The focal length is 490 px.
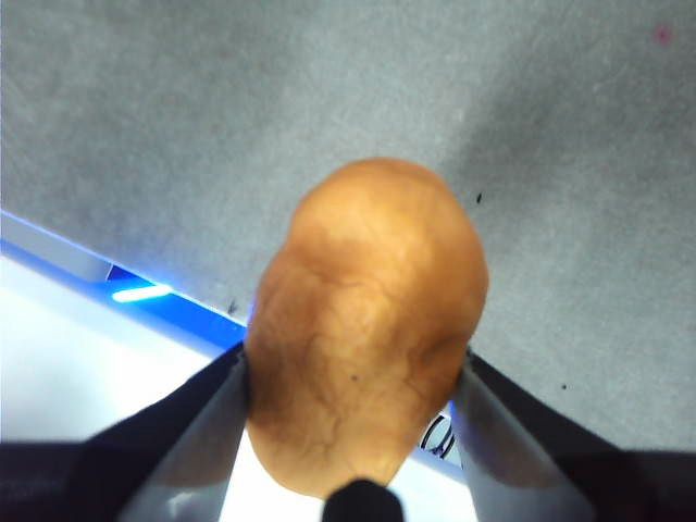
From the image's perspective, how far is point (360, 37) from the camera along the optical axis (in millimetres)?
283

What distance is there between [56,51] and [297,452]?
0.293 meters

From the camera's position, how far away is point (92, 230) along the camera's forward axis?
30.2 centimetres

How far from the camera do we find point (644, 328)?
298 mm

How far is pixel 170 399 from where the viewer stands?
0.310ft

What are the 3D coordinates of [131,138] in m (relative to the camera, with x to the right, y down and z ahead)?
(-0.135, -0.072, 0.294)

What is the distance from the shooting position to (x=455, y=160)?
0.290 m

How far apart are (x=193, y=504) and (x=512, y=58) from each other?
0.277 m

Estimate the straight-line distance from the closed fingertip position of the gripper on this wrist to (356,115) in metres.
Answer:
0.190

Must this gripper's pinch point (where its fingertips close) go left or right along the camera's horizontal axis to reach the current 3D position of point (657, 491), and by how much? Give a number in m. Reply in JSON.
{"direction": "right", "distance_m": 0.035}

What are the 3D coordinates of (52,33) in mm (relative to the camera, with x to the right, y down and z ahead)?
(-179, -133, 288)

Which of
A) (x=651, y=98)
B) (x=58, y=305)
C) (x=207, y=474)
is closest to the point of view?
(x=207, y=474)

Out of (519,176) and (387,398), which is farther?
(519,176)

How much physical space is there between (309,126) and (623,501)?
0.852ft

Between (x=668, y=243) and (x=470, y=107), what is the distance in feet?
0.467

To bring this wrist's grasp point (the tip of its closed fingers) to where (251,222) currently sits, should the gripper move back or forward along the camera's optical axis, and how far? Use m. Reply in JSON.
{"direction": "forward", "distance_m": 0.165}

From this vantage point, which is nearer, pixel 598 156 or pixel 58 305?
pixel 598 156

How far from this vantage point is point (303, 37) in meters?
0.284

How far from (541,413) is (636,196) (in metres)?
0.242

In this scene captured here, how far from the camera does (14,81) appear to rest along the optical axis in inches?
11.50

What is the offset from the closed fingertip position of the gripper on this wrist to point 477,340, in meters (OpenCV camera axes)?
(0.075, 0.024, 0.169)

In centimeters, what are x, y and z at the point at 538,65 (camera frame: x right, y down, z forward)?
(10.4, -11.1, 28.2)

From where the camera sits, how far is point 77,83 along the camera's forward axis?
0.956 ft

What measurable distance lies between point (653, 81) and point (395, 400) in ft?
0.889

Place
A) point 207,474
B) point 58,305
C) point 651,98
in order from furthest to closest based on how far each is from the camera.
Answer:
point 58,305, point 651,98, point 207,474

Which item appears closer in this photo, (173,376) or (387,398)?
(387,398)

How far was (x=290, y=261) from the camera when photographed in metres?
0.111
